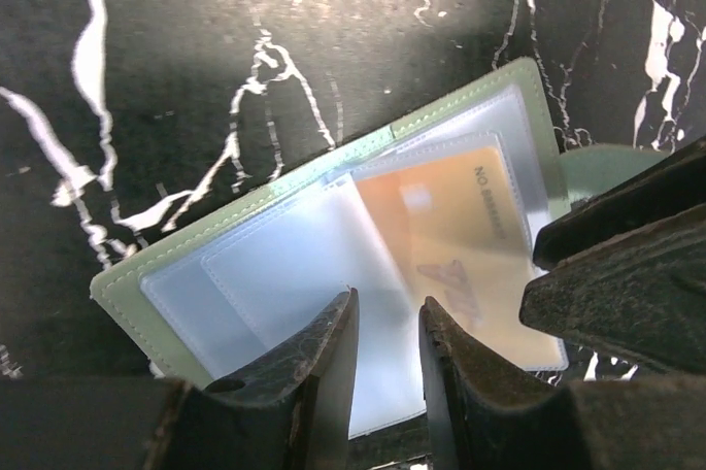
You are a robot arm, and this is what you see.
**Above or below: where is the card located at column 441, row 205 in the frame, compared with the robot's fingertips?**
above

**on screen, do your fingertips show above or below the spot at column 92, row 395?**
above

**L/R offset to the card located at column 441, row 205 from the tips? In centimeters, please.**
right by 1.9 centimeters

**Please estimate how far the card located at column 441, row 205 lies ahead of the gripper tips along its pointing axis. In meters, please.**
0.029 meters

